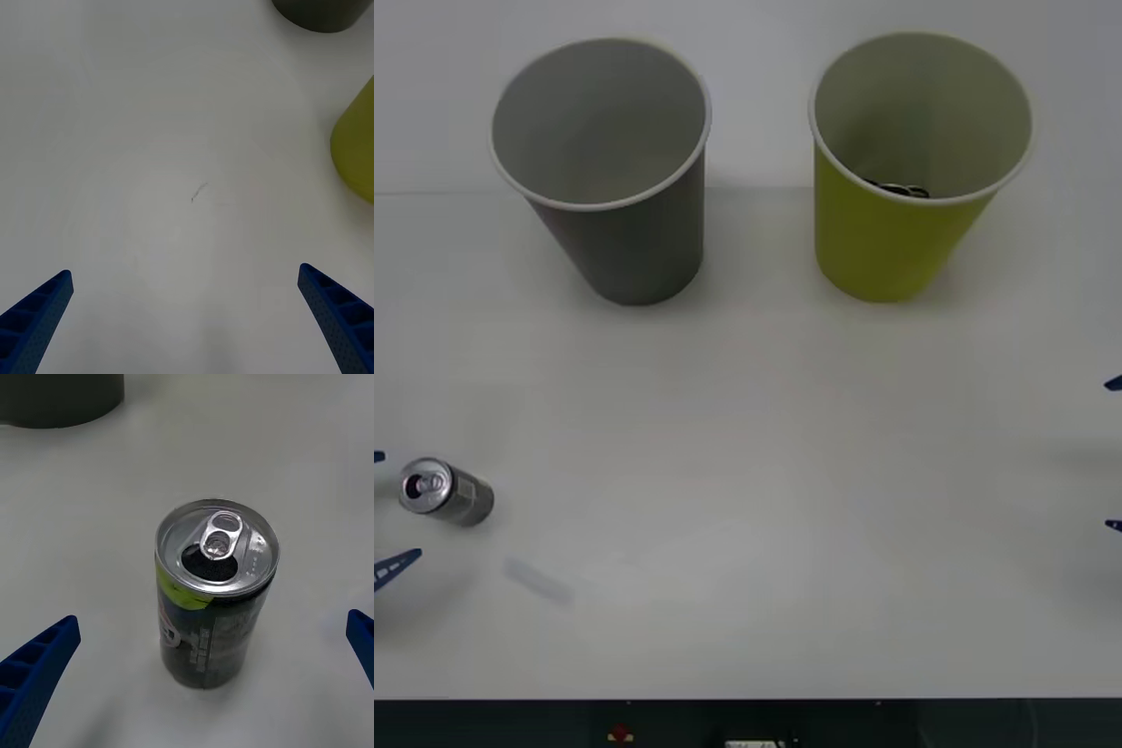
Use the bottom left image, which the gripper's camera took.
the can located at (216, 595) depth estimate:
0.135 m
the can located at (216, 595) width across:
0.048 m
